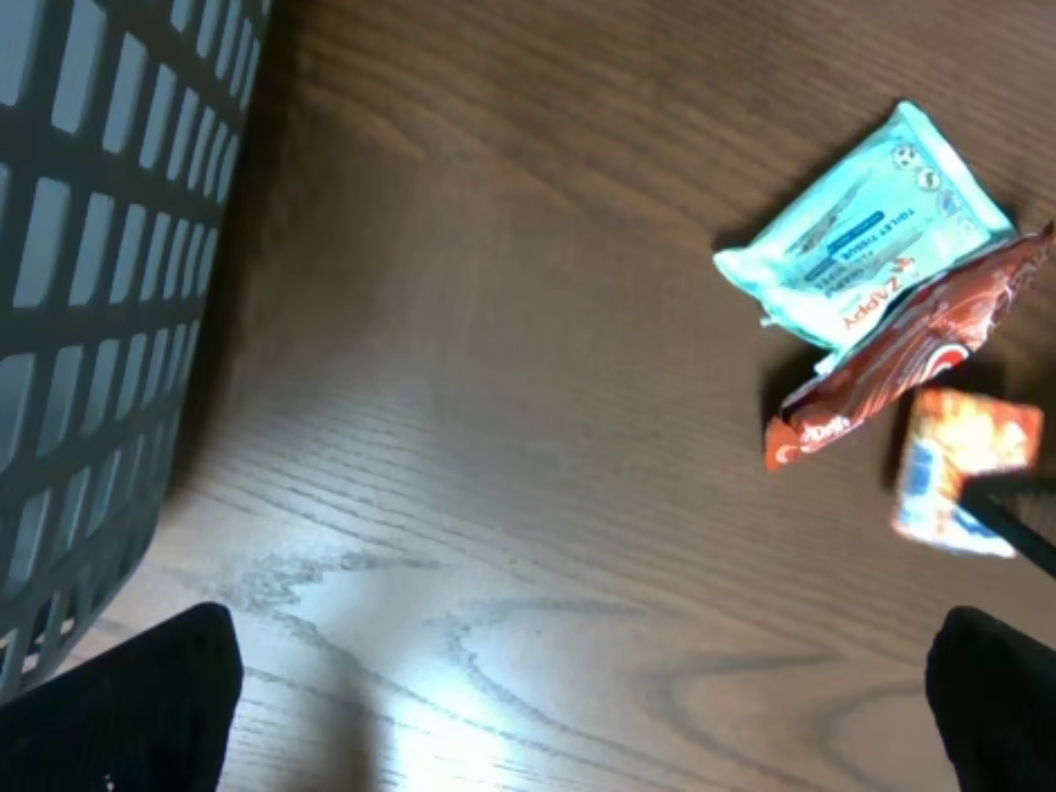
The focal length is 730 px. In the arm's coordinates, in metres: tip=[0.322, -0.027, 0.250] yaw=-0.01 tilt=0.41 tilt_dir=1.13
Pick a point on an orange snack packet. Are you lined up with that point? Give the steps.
Orange snack packet: at (974, 434)
Spot straight below the gripper: (481, 413)
Error right in the picture ~ 0.236 m
Error up in the picture ~ -0.009 m
Picture right, in the arm's axes = (cos(yaw), sin(yaw)) = (cos(-0.01), sin(-0.01)) = (1.000, -0.010)
Picture up, in the arm's axes = (-sin(yaw), cos(yaw)) = (0.010, 1.000)
Move = error right * picture right + error up * picture up = 0.236 * (1.000, -0.010) + (-0.009) * (0.010, 1.000) = (0.236, -0.011) m
Target = tip + move = (0.322, -0.027) + (0.236, -0.011) = (0.558, -0.038) m
Length of the move = sqrt(0.236**2 + (-0.011)**2) = 0.236 m
Lined up (within 0.02 m)? 0.236 >= 0.02, so no
